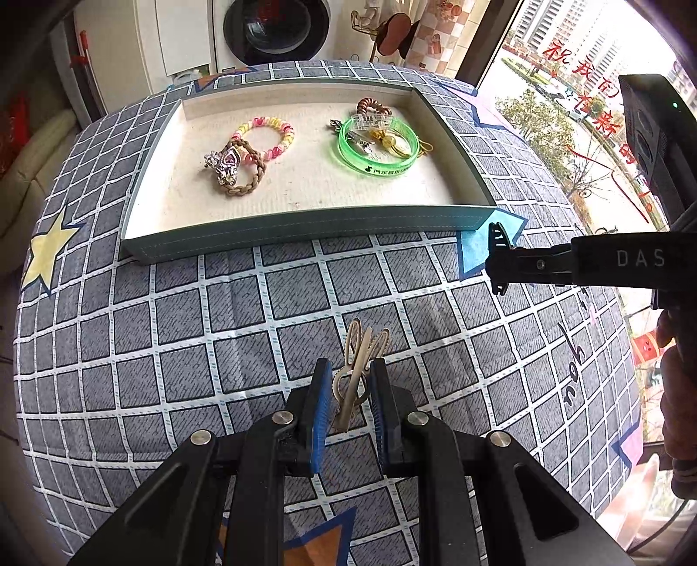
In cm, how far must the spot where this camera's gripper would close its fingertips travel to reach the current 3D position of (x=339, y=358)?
3.3

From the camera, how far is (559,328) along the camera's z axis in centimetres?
20.1

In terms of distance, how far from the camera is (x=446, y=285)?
0.194 meters

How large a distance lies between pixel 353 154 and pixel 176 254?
0.162 meters

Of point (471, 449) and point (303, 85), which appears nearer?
point (471, 449)

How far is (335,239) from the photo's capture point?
194 millimetres

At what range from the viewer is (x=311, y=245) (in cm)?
18.8

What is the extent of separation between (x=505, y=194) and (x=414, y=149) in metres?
0.125

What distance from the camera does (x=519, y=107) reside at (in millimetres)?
3066

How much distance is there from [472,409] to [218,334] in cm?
17.7

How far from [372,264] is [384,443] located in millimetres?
140

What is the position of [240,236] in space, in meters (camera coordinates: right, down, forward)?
(-0.073, -0.040, 0.164)

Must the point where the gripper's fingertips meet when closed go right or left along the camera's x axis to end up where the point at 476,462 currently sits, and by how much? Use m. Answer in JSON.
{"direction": "right", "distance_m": 0.035}

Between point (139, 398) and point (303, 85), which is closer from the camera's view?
point (139, 398)

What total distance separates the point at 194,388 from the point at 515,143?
0.504 m

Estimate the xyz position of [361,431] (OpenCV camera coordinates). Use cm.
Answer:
(0.6, 8.1, 14.8)

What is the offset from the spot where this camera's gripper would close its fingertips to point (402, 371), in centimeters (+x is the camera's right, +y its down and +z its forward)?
(3.3, 1.2, 3.4)

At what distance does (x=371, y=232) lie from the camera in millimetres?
196

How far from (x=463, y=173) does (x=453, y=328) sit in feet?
0.491

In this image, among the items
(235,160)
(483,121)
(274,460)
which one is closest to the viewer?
(274,460)

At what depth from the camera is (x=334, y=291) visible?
17.8 centimetres

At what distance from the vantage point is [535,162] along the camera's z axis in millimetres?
312

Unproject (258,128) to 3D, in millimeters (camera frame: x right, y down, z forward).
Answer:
(-96, -174, 225)

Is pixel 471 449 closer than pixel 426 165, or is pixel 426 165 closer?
pixel 471 449

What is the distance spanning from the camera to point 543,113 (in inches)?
119.03

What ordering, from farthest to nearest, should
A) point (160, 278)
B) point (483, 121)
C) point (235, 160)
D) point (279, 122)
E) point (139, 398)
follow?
point (483, 121), point (279, 122), point (235, 160), point (160, 278), point (139, 398)

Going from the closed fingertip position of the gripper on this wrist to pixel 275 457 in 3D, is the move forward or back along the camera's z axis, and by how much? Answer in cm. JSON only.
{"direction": "back", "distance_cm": 7.2}
